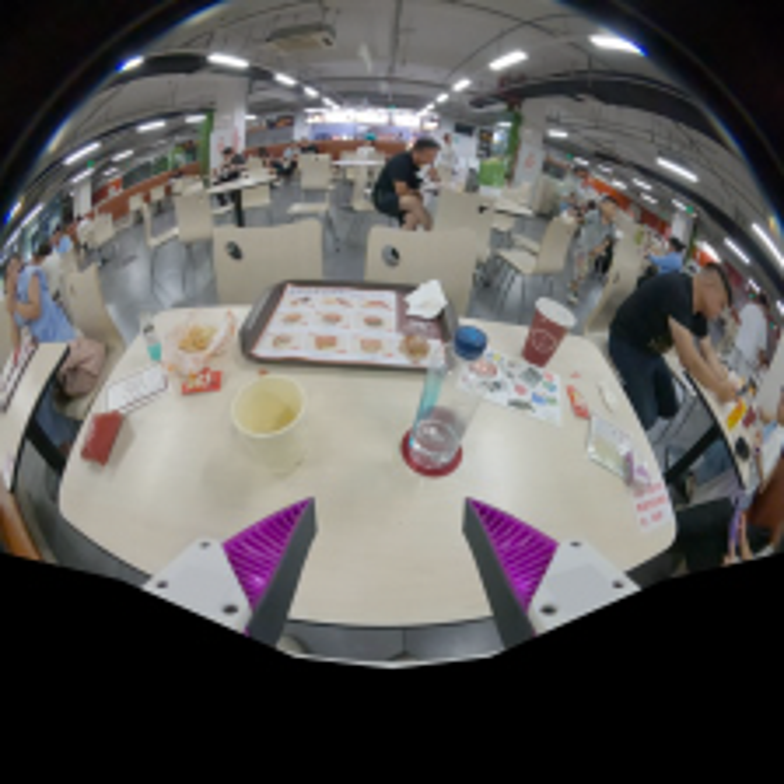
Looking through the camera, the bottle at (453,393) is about 11.3 inches away.
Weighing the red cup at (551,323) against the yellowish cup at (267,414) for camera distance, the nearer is the yellowish cup.
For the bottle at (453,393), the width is 1.9 inches.
